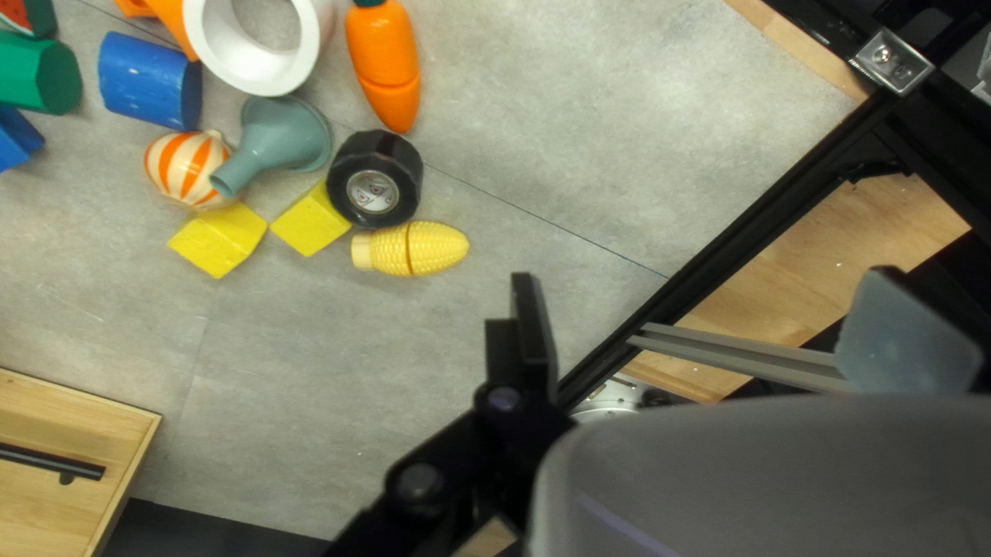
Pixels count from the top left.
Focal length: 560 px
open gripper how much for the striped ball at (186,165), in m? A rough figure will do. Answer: 0.04 metres.
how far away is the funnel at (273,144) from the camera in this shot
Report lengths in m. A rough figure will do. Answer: 0.32 metres.
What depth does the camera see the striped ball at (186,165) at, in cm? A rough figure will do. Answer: 31 centimetres.
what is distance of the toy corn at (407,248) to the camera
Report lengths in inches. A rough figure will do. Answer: 14 inches.
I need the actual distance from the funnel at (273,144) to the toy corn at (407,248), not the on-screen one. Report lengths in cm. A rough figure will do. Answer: 10 centimetres.
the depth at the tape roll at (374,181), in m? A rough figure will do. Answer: 0.33 metres.
